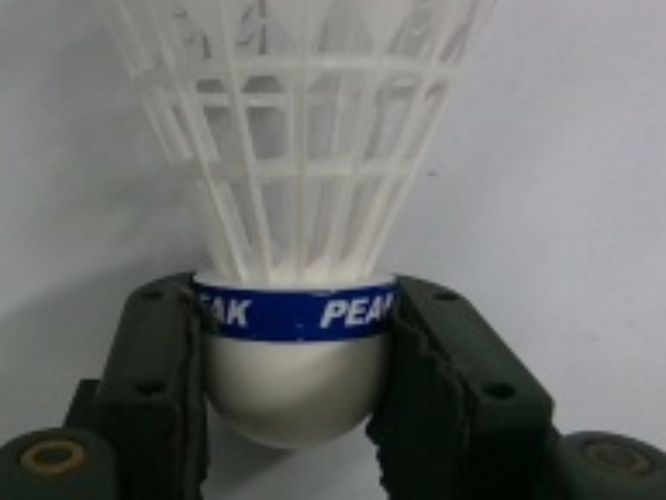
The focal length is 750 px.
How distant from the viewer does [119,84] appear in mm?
121

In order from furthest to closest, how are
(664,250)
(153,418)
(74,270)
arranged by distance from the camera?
(664,250) → (74,270) → (153,418)

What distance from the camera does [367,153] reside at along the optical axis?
0.075 m

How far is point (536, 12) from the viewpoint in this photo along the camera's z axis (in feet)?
0.456

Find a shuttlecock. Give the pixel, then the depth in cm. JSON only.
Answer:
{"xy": [291, 160], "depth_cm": 7.2}

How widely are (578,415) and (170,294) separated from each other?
75mm

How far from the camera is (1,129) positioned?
11.6 cm

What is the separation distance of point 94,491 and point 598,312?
3.83 inches

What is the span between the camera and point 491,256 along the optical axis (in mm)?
130

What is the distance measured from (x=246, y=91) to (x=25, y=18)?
2.70 inches

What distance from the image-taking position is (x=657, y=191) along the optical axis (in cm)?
13.8

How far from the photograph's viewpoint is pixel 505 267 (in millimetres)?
130

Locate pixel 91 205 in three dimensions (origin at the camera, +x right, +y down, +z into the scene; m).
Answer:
(-0.039, -0.007, 0.117)

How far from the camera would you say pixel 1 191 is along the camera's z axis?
115mm

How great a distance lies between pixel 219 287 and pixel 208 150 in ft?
0.049

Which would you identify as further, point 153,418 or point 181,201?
point 181,201

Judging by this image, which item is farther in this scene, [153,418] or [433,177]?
[433,177]

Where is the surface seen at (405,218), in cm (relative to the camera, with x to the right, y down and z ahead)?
(1.1, -0.5, 12.8)
